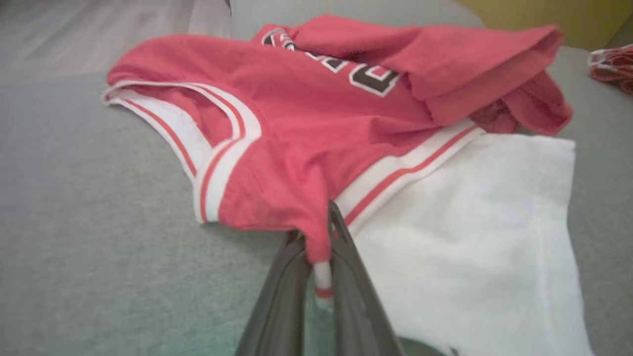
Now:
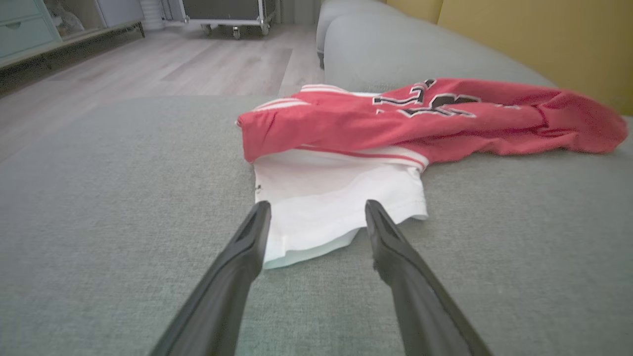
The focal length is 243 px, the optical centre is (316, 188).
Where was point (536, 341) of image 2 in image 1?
out of view
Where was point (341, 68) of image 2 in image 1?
[241, 16]
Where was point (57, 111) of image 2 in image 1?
out of view
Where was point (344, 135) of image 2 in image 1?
moved
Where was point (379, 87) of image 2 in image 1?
hidden
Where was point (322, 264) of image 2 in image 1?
out of view
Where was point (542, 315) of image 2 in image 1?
out of view
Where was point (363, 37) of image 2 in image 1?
out of view
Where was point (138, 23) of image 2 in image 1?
out of view
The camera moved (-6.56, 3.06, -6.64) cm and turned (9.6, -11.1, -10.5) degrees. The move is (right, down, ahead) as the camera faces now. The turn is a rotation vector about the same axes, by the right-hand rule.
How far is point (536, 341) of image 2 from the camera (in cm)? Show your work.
Same point in image 1: out of view, so can't triangulate
Depth ≈ 11.7 cm
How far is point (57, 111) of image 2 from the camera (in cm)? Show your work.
Same point in image 1: out of view, so can't triangulate
Depth ≈ 109.6 cm
